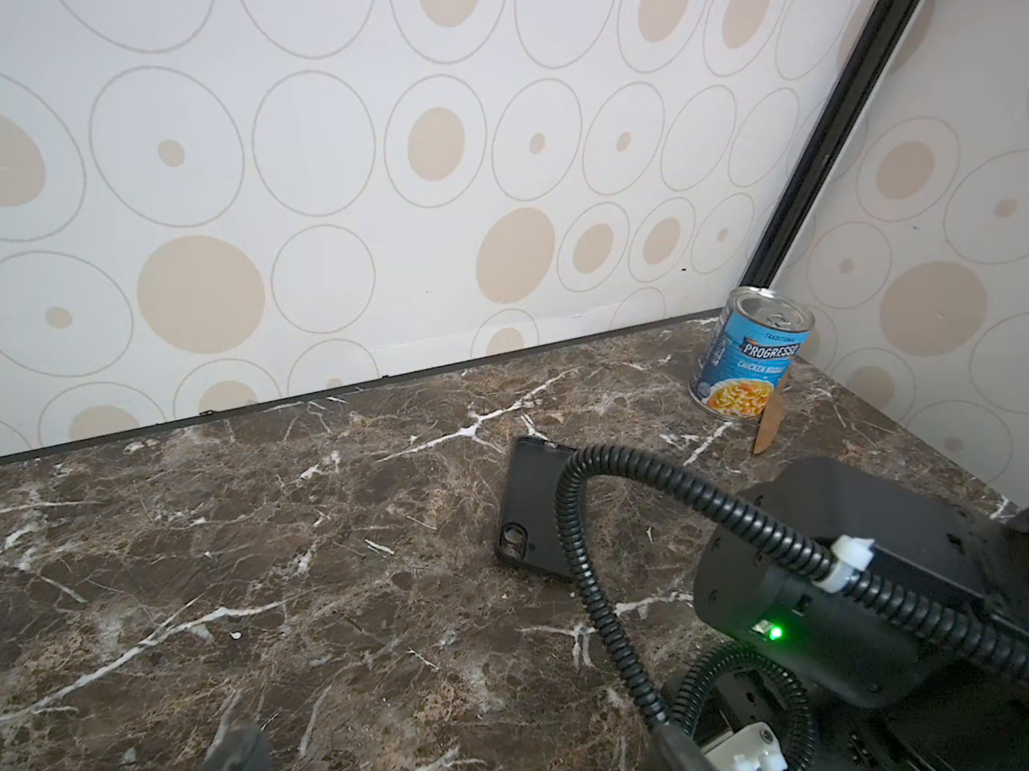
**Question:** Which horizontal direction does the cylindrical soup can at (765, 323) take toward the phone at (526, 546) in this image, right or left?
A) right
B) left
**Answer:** B

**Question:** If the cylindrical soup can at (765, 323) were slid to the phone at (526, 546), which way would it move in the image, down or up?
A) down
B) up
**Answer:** A

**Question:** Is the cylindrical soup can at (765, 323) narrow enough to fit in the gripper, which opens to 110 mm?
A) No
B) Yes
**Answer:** B

